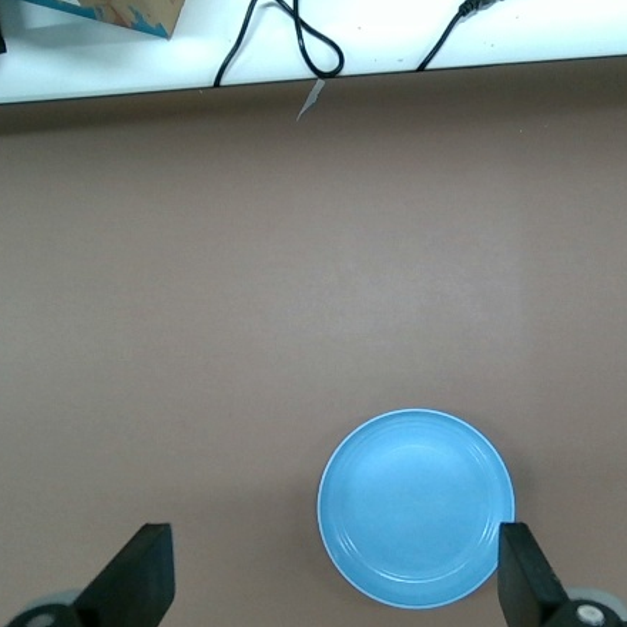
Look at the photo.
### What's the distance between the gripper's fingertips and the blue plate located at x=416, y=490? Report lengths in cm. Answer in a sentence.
That's about 43 cm.

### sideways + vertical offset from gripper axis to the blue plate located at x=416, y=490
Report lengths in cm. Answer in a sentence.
You'd move 6 cm to the right and 14 cm down.

